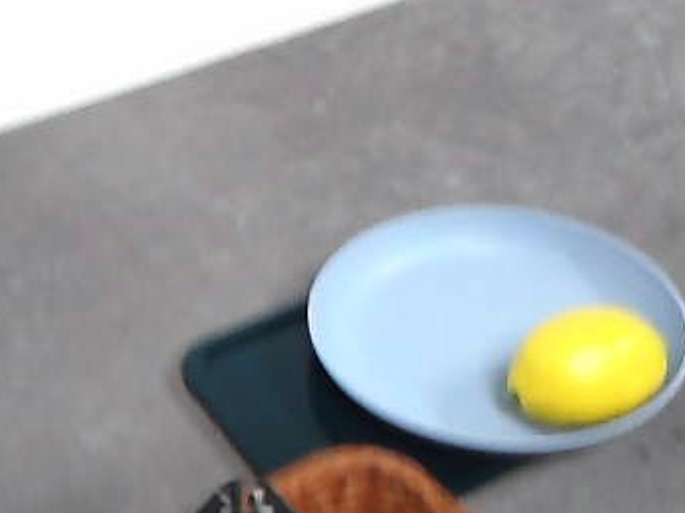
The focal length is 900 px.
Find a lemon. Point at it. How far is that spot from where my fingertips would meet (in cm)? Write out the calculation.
Where the fingertips would meet: pixel (244, 511), depth ≈ 13.3 cm
Lemon: pixel (596, 362), depth ≈ 43.6 cm
Ahead = object depth − fingertip depth = 43.6 − 13.3 = 30.3 cm
Right of the fingertips ≈ 16.8 cm
Down from the fingertips ≈ -1.1 cm
Total distance = √(ahead² + right² + down²) = √(30.3² + 16.8² + (-1.1)²) = 34.7 cm
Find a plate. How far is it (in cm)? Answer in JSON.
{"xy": [426, 302], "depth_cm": 55.3}
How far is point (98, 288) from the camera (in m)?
0.587
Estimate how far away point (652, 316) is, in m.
0.509
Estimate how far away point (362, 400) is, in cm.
47.4
